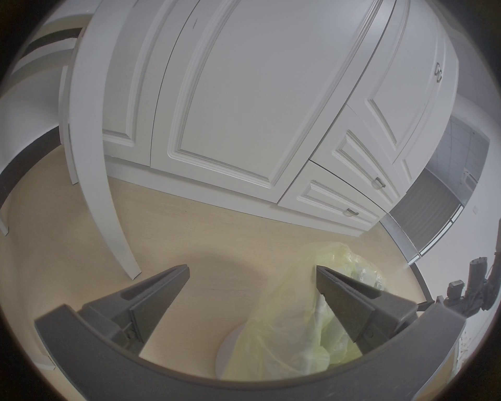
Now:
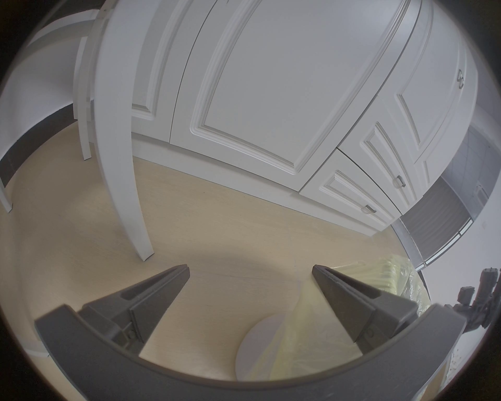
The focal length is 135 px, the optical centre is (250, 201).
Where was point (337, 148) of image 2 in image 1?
[310, 159]
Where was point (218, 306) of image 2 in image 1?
[202, 317]
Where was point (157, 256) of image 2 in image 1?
[145, 274]
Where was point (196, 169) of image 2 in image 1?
[177, 189]
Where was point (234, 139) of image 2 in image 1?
[209, 160]
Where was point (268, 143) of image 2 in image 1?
[241, 162]
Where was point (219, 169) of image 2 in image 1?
[199, 188]
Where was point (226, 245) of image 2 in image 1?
[208, 261]
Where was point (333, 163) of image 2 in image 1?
[307, 174]
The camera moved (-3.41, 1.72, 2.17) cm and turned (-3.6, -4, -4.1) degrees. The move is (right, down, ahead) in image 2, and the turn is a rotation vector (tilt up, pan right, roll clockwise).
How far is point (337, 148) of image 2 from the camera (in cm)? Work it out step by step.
In image 1: (310, 159)
Lens distortion: too large to triangulate
Estimated depth: about 31.5 cm
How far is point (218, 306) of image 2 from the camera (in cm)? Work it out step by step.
In image 1: (202, 317)
Lens distortion: too large to triangulate
Estimated depth: about 19.7 cm
